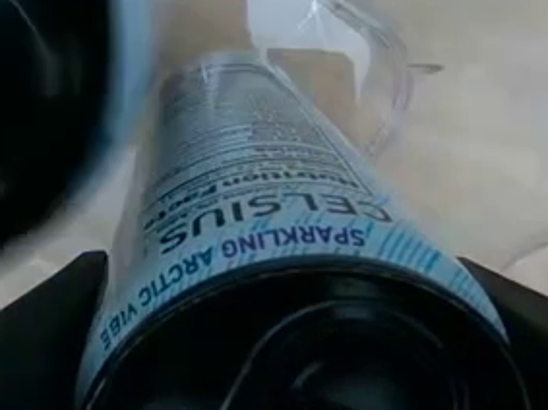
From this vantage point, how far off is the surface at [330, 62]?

22.0 centimetres.

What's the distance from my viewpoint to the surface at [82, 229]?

22.4 centimetres.

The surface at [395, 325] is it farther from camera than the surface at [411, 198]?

No.

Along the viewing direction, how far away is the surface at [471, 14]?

22.2 centimetres.

